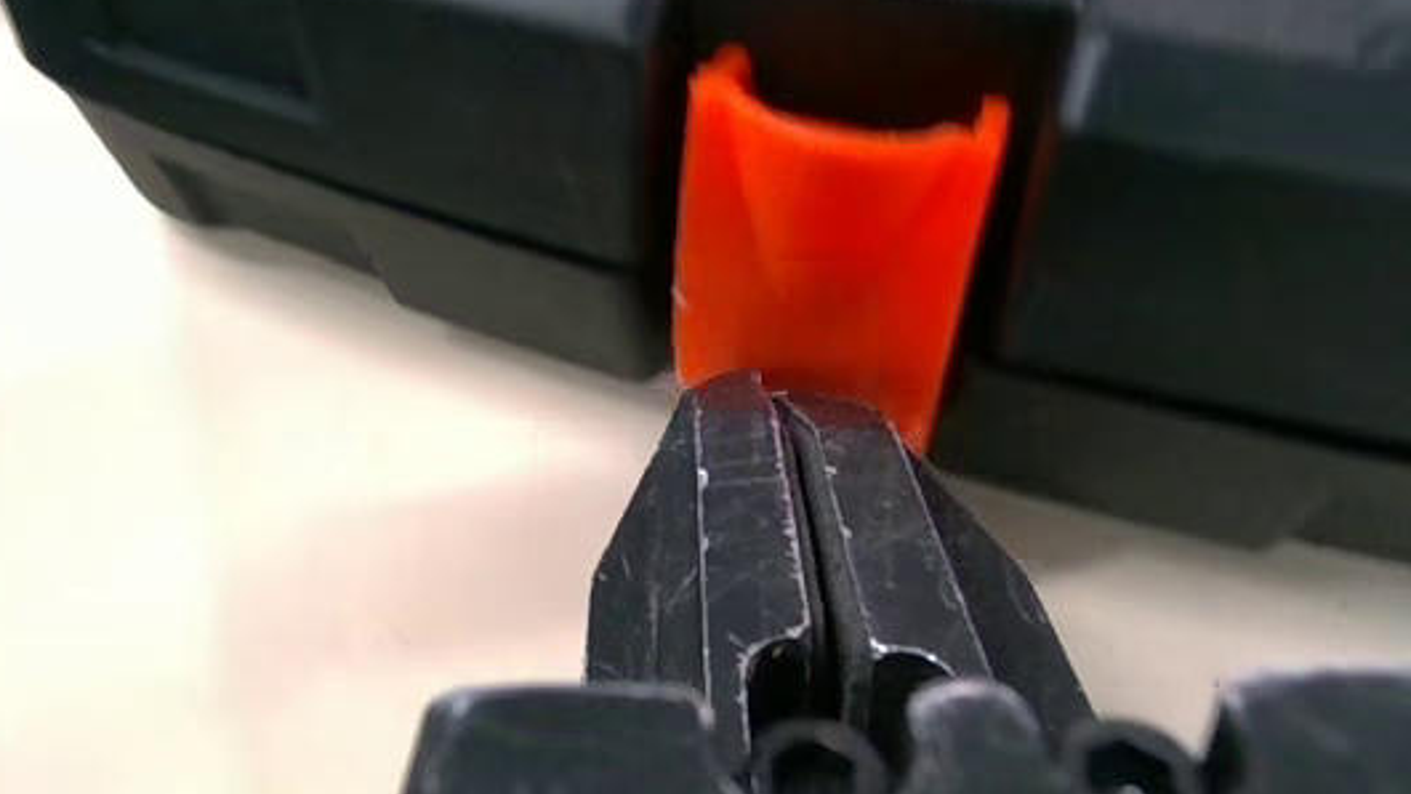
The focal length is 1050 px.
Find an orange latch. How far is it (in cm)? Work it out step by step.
Position in the image: (829, 235)
Endpoints: (683, 205), (966, 277)
Apparent size = sqrt((966 - 683)^2 + (277 - 205)^2) = 292 px
True size: about 2.7 cm
Depth = focal length * true size / apparent size = 1050 * 2.7 / 292 = 9.7 cm
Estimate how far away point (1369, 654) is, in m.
0.113
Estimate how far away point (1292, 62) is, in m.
0.080
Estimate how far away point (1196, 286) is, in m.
0.089
